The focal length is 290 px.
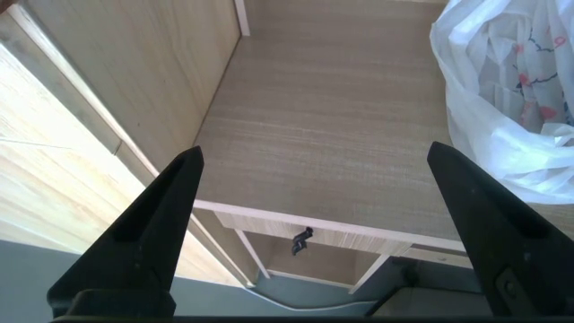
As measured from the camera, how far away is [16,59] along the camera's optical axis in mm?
177

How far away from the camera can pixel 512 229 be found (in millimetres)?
79

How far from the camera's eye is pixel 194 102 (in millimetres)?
387

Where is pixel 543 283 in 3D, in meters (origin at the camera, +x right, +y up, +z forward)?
(0.060, -0.027, 0.069)

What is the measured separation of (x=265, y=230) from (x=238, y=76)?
0.247 meters

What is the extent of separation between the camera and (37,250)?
3.653ft

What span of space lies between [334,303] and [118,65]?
0.899m

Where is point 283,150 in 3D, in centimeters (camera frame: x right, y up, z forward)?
(-0.6, 2.3, 39.2)

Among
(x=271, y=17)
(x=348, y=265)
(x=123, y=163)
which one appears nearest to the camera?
(x=123, y=163)

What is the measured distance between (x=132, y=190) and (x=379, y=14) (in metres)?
0.516

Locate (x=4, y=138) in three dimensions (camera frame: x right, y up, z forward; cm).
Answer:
(-26.6, 2.7, 27.2)

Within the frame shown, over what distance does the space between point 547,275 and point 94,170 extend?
13.76 inches

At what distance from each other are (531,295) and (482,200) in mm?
28

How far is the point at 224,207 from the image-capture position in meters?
0.362

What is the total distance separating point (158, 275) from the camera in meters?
0.088

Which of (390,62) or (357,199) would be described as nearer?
(357,199)

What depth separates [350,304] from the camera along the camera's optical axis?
91.8 cm

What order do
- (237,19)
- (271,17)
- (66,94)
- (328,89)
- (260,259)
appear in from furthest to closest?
(260,259)
(271,17)
(237,19)
(328,89)
(66,94)

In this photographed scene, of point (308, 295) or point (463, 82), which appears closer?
point (463, 82)

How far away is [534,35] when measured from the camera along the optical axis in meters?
0.438

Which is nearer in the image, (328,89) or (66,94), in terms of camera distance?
(66,94)

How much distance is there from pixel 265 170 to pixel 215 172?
6.5cm

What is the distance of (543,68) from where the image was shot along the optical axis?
0.412m
